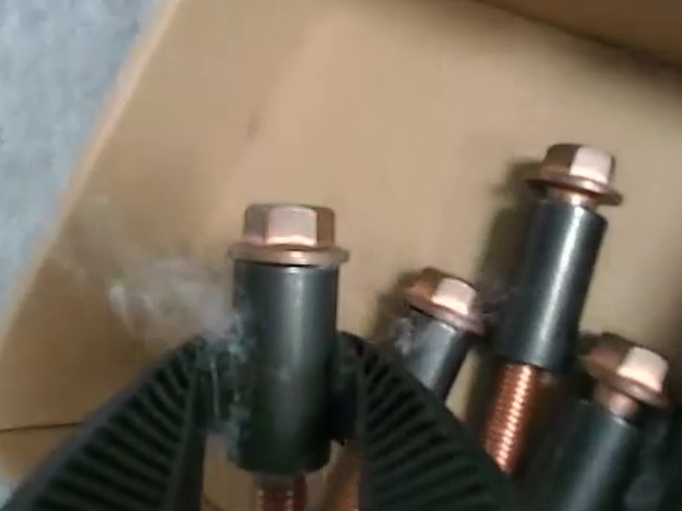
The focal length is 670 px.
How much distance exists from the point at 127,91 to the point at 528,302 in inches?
4.04

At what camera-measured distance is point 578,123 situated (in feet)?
0.54

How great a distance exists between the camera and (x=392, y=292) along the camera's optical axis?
174 millimetres

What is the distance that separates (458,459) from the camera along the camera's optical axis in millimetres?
96

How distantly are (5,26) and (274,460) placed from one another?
0.21 meters

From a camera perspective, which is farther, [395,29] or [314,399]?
[395,29]

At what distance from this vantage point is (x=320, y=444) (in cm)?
11.9

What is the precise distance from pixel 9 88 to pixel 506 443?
0.21 meters

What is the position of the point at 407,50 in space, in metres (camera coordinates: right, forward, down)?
(0.018, 0.182, -0.056)

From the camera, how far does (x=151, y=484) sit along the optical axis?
3.52 inches

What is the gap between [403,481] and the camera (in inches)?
3.65

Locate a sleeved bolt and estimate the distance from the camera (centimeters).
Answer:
(286, 313), 11.4 centimeters

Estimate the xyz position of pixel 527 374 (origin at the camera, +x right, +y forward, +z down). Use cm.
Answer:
(4.0, 15.0, 2.6)

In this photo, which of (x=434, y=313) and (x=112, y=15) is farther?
(x=112, y=15)

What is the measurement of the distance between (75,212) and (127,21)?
0.10 metres

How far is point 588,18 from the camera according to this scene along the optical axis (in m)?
0.16

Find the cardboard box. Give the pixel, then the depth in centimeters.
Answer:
[314,88], 19.0 centimeters

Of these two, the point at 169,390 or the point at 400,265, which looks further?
the point at 400,265

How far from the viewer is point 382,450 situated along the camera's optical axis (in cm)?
9.9
